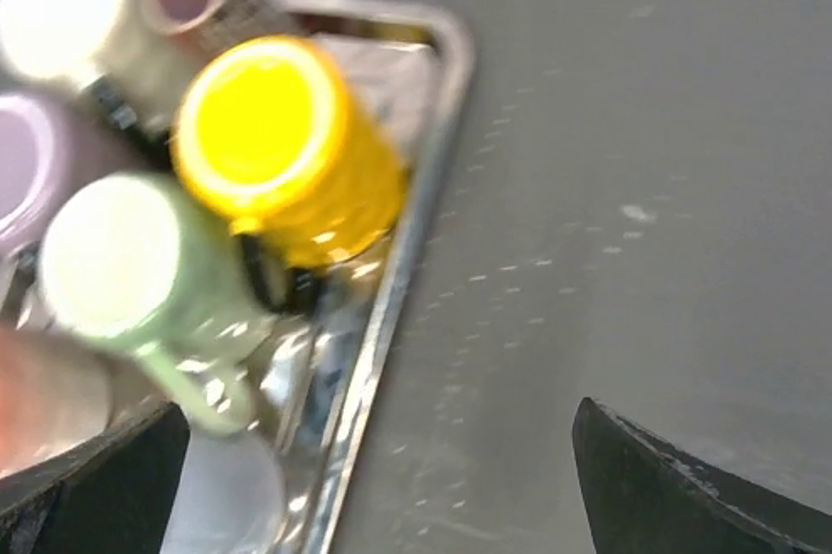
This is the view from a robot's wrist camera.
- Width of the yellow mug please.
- It measures about 7.8 centimeters.
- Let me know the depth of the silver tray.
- Around 36.2 centimeters.
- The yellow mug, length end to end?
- Best guess, 11.3 centimeters.
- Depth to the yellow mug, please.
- The yellow mug sits about 27.8 centimeters away.
